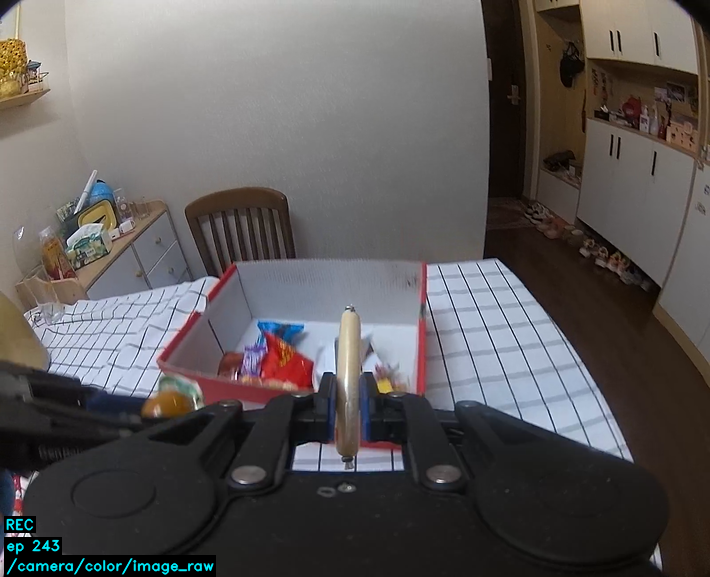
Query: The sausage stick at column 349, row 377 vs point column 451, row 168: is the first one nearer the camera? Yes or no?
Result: Yes
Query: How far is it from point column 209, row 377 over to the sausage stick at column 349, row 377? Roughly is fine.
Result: About 21 cm.
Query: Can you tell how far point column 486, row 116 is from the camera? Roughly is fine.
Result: Point column 486, row 116 sits about 100 cm away.
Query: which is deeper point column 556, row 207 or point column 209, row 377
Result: Point column 556, row 207 is further away.
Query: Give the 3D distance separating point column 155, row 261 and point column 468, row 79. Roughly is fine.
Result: The distance is about 130 cm.
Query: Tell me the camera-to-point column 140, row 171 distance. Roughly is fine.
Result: The depth is 105 cm.
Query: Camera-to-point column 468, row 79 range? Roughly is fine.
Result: Depth: 92 cm.
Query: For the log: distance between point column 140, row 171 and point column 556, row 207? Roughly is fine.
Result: Roughly 285 cm in a straight line.
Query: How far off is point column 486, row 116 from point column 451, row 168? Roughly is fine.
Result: About 25 cm apart.
